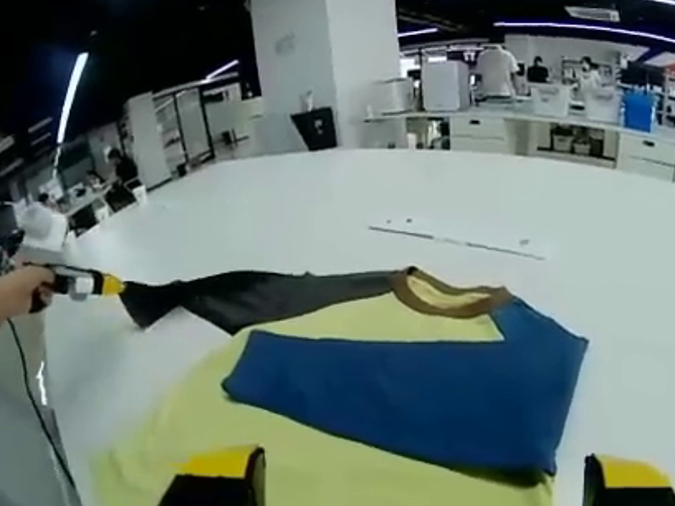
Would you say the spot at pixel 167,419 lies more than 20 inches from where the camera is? No
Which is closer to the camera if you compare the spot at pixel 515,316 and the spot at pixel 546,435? The spot at pixel 546,435
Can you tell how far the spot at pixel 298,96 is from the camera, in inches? Approximately 114 inches
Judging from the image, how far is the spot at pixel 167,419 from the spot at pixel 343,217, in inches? Approximately 19 inches
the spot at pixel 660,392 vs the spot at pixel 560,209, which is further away The spot at pixel 560,209
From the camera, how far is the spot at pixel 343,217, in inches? Approximately 27 inches
